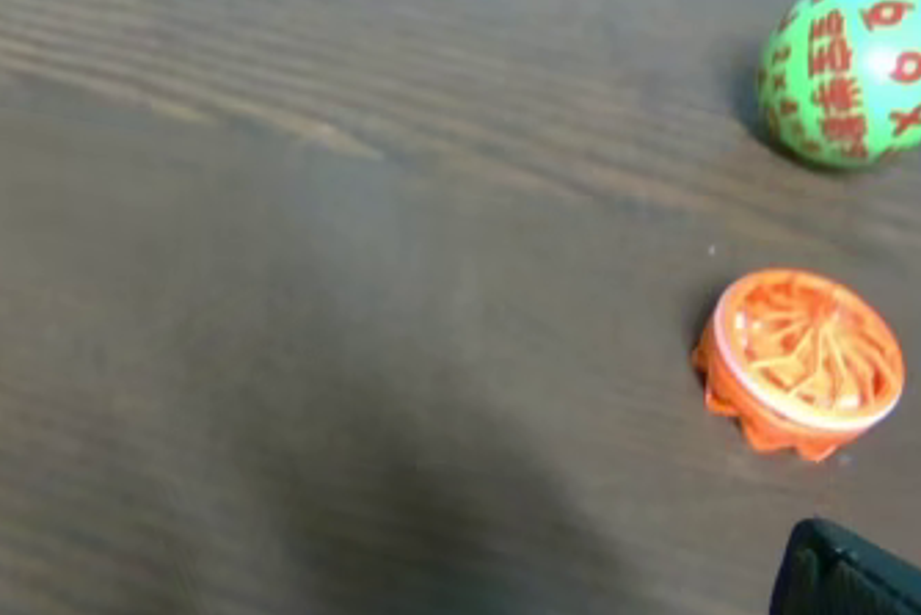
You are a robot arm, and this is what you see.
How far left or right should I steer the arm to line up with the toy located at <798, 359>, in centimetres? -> 12.7 to the right
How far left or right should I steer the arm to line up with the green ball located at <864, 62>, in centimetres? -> 17.1 to the right
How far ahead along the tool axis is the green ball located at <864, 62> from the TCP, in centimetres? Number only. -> 21.6
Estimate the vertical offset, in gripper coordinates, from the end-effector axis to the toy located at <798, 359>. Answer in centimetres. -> 6.2 down
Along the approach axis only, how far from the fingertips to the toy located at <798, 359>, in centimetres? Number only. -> 13.7
